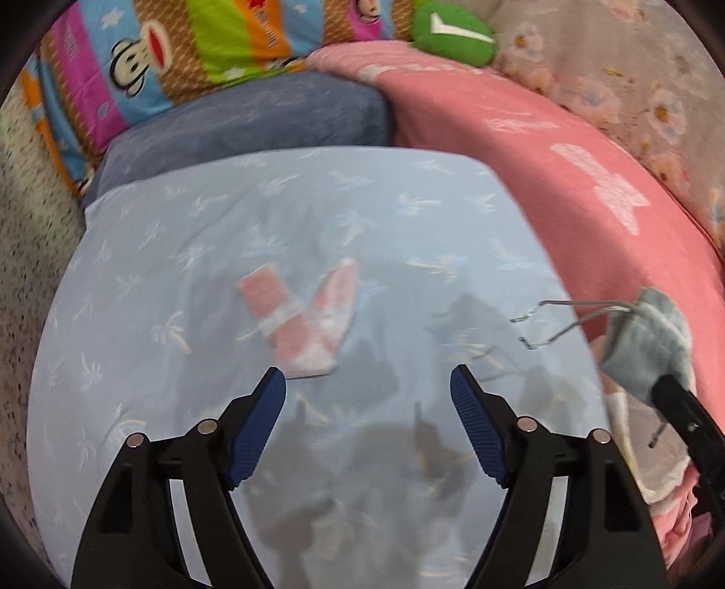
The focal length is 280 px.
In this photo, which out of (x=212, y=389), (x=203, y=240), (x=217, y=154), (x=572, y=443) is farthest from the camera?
(x=217, y=154)

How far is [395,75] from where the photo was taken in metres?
0.51

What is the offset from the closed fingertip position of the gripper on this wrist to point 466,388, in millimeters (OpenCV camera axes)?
(37, 0, -33)

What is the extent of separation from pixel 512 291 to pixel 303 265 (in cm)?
19.9

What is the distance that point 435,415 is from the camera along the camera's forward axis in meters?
0.18

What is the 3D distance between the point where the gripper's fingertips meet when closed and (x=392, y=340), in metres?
0.08

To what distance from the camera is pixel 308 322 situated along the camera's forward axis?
0.695ft

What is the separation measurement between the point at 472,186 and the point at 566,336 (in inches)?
8.86

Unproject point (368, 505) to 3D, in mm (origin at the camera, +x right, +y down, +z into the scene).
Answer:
(0, 136, 145)

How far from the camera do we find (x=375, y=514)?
141 millimetres

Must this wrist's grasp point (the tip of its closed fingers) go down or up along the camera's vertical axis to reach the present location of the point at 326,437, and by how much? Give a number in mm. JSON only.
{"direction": "down", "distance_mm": 60}

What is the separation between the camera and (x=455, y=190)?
1.060 ft

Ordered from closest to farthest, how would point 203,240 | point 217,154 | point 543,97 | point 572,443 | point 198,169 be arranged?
point 572,443, point 203,240, point 198,169, point 217,154, point 543,97

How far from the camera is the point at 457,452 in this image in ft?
0.55

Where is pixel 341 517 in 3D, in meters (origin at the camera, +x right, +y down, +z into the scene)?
(-0.018, 0.144, 0.138)

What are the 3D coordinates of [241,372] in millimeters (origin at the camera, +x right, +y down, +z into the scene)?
(-95, 57, 187)

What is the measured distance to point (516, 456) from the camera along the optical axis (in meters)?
0.06

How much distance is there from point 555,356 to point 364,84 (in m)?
0.73

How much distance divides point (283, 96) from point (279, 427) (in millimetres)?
704

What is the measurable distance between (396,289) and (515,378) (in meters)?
0.13

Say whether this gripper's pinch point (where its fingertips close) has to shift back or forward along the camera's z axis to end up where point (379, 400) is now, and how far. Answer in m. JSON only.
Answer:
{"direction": "forward", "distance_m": 0.055}

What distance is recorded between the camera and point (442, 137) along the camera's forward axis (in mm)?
478

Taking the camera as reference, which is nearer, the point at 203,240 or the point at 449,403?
the point at 449,403

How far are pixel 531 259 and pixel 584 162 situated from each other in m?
0.33

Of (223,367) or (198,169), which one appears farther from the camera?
(198,169)

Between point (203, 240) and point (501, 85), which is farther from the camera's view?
point (501, 85)

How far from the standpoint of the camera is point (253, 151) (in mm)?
466
